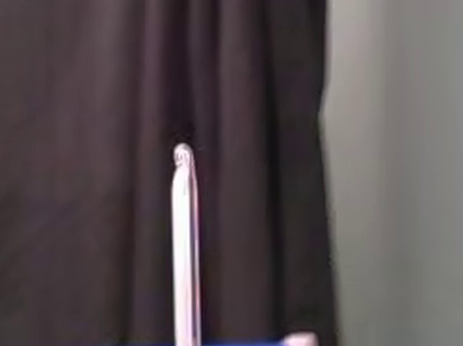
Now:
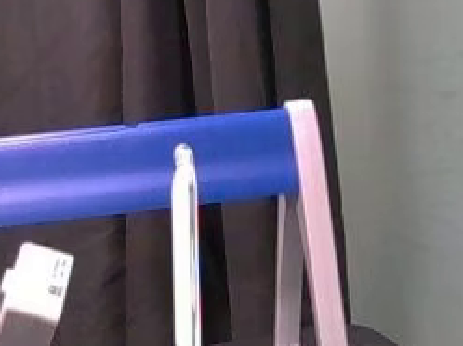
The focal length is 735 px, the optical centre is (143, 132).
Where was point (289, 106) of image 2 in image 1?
[288, 343]
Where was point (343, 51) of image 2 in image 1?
[355, 221]
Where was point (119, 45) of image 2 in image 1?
[134, 212]
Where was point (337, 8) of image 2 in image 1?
[351, 179]
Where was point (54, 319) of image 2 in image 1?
out of view
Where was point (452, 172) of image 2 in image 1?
out of view
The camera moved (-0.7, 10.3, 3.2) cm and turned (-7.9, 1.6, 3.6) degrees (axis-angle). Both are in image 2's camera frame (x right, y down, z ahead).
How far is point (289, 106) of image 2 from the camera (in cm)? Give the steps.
Match in image 1: (288, 343)
Lens distortion: small
Corrected for the turn = (288, 343) rotated by (7.9, -1.6, -3.6) degrees = (272, 228)
Shift in y = 228 - 106 = 122 px
Pixels from centre = 228 - 132 = 96 px
Depth = (focal length * move down - pixels from centre * move ahead) / shift = (735 * 10.3 - 96 * 3.2) / 122 = (7570.5 - 307.2) / 122 = 7263.3 / 122 = 59.5 cm
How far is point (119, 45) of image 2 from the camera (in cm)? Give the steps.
Match in image 1: (134, 212)
Lens distortion: small
Corrected for the turn = (134, 212) rotated by (7.9, -1.6, -3.6) degrees = (115, 111)
Shift in y = 111 - 45 = 66 px
Pixels from centre = 111 - 132 = -21 px
Depth = (focal length * move down - pixels from centre * move ahead) / shift = (735 * 10.3 - (-21) * 3.2) / 66 = (7570.5 - (-67.2)) / 66 = 7637.7 / 66 = 115.7 cm
